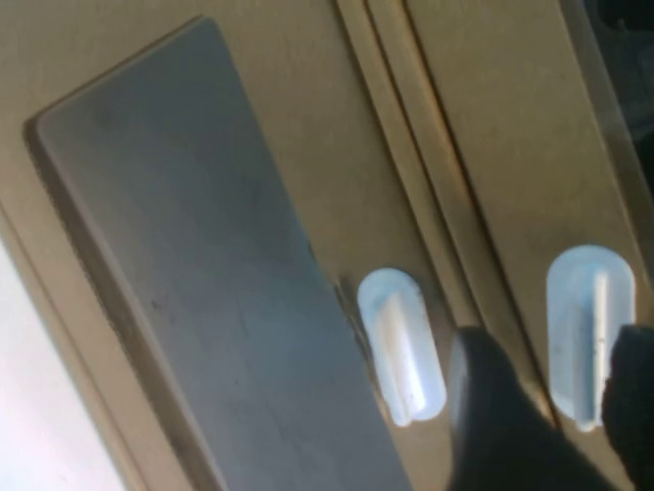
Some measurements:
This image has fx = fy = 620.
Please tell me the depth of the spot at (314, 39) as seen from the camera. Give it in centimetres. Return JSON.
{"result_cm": 13.6}
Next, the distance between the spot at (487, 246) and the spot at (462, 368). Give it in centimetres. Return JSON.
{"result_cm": 4.0}
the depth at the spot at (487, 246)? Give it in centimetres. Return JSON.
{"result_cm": 13.8}
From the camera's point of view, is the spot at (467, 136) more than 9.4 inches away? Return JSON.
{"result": false}
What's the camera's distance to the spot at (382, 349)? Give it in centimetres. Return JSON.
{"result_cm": 14.8}
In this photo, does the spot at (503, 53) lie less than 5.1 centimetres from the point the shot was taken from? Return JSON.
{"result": false}
